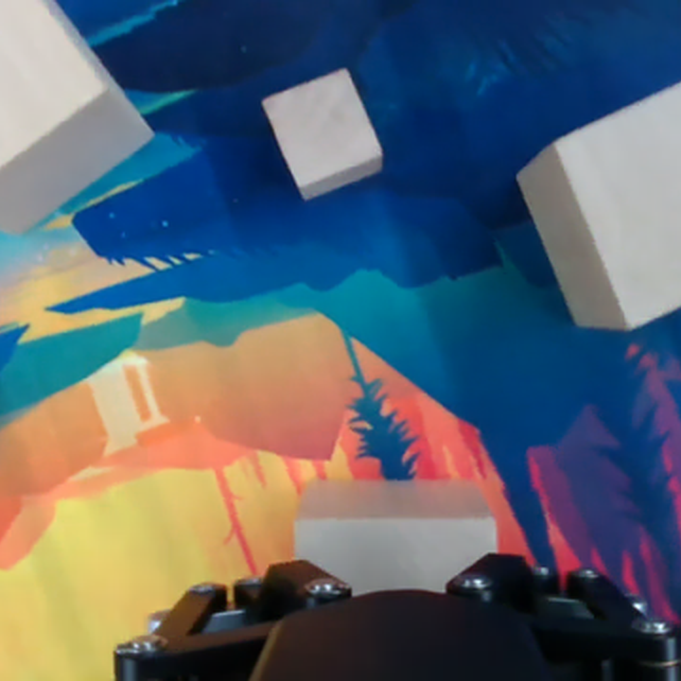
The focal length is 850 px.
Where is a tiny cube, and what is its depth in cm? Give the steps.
Pixel: (328, 140)
Opposite edges: (283, 150), (367, 117)
Apparent size = sqrt((367 - 283)^2 + (150 - 117)^2) = 90 px
Physical size ≈ 2.9 cm
Distance = focal length * physical size / apparent size = 850 * 2.9 / 90 = 27.4 cm
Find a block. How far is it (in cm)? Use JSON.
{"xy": [659, 195], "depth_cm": 24.4}
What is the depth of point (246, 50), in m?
0.297
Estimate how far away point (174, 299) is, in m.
0.299
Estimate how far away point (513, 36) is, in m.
0.301
